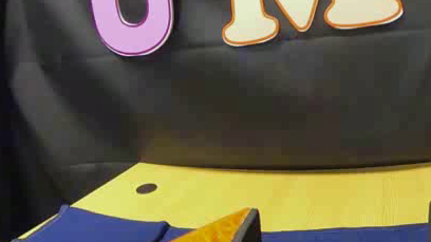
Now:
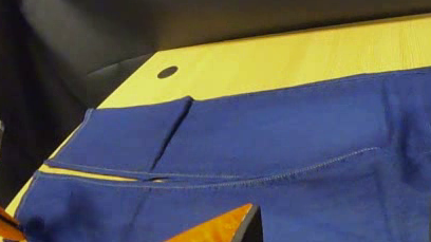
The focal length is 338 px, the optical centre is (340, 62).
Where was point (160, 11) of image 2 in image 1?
[145, 127]
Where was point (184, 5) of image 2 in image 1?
[169, 128]
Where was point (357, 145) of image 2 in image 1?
out of view
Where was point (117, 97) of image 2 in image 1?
[93, 201]
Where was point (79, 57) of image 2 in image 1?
[61, 148]
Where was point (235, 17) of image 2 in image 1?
[218, 149]
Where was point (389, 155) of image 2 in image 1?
out of view
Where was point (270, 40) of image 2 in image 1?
[252, 177]
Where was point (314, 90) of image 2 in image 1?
out of view
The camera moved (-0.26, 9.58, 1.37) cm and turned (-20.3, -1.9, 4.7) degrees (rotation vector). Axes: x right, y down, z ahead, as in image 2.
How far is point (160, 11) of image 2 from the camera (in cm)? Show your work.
Same point in image 1: (145, 127)
Lens distortion: too large to triangulate
Depth by eye ≈ 71.1 cm
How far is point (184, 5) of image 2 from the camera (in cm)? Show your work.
Same point in image 1: (169, 128)
Lens distortion: too large to triangulate
Depth by eye ≈ 70.7 cm
